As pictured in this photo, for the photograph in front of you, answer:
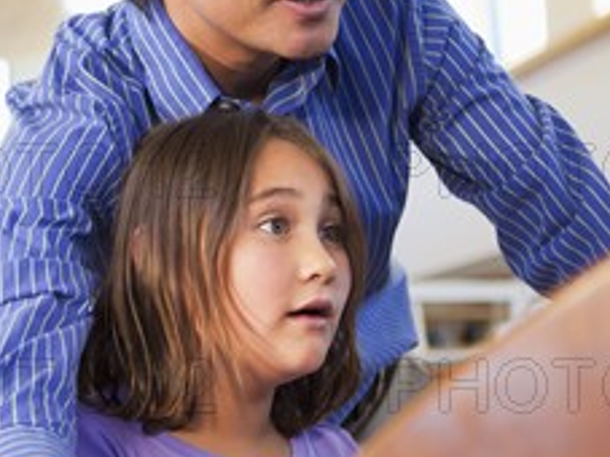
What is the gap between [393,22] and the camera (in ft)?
4.85

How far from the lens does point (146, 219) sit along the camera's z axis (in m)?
1.28

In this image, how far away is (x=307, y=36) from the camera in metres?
1.34

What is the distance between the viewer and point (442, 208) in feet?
30.3

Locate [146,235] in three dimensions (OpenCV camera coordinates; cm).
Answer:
(-12, 1, 128)

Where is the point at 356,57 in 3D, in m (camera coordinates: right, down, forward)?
(0.04, -0.15, 1.46)

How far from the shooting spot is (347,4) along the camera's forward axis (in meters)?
1.49

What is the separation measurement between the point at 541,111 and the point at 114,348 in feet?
1.52

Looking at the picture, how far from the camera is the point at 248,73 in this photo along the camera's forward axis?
1431mm

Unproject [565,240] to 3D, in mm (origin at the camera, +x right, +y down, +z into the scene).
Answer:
(219, 10, 1463)

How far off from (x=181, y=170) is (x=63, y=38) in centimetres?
18

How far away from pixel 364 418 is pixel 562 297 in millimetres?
1088

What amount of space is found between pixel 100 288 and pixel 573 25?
7.05m

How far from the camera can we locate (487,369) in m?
0.48

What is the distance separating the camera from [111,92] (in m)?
1.32

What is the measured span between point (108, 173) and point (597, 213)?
44 cm

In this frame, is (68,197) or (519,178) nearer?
(68,197)

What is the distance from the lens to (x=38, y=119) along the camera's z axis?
127 cm

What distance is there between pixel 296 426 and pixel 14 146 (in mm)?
322
